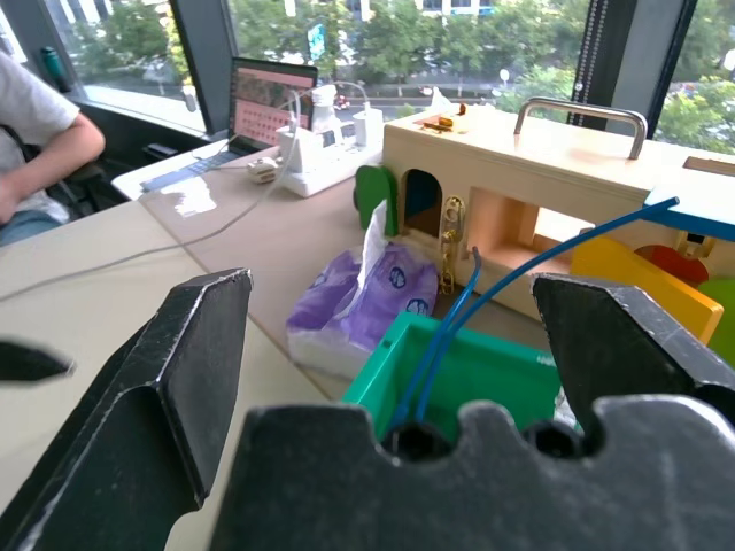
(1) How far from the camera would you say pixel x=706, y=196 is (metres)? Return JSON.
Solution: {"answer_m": 0.261}
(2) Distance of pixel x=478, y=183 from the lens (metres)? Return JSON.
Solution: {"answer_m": 0.364}
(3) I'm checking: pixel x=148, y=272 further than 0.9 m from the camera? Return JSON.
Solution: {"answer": false}
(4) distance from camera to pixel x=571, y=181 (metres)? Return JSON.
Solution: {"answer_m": 0.314}
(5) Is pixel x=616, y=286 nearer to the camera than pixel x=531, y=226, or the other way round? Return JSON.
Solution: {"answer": "pixel x=616, y=286"}
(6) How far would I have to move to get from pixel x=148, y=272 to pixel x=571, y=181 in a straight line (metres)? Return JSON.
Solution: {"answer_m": 0.453}
